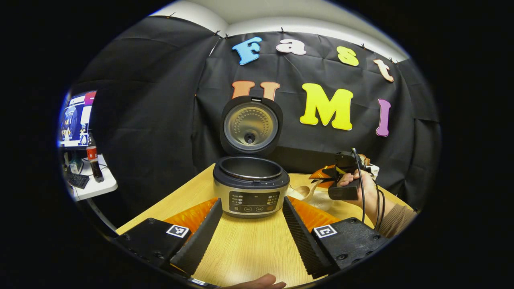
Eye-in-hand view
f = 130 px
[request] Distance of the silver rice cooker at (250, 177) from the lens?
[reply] 0.27 m
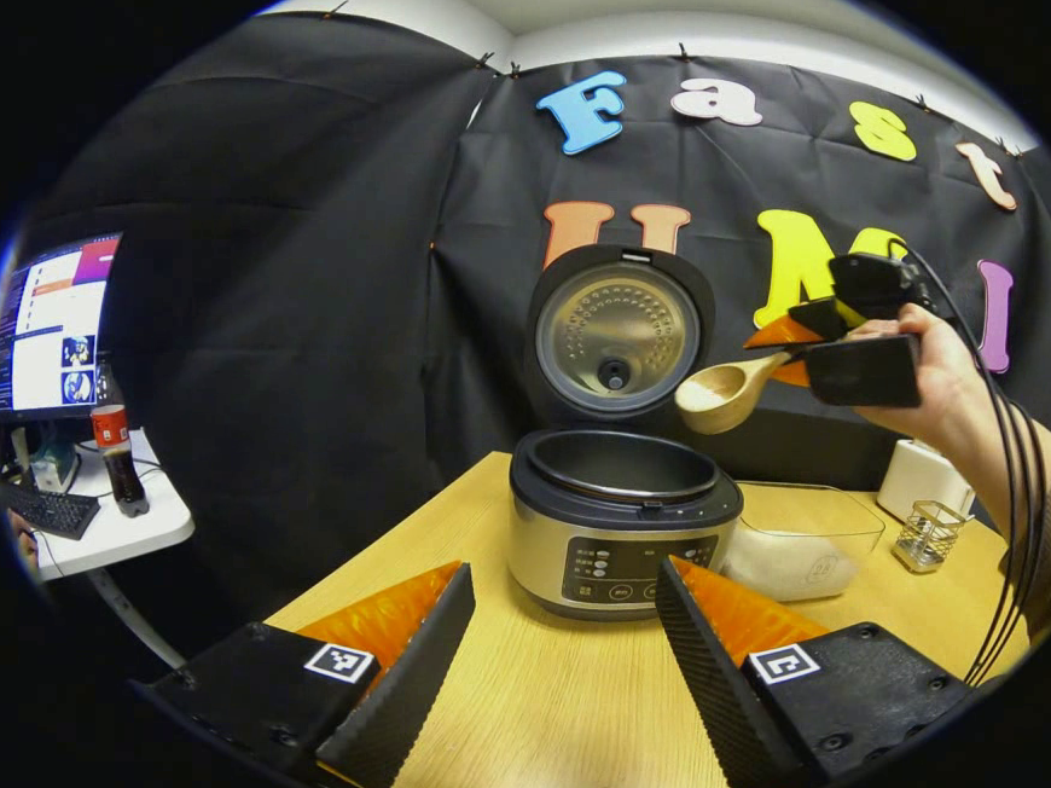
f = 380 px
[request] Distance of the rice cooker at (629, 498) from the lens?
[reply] 0.26 m
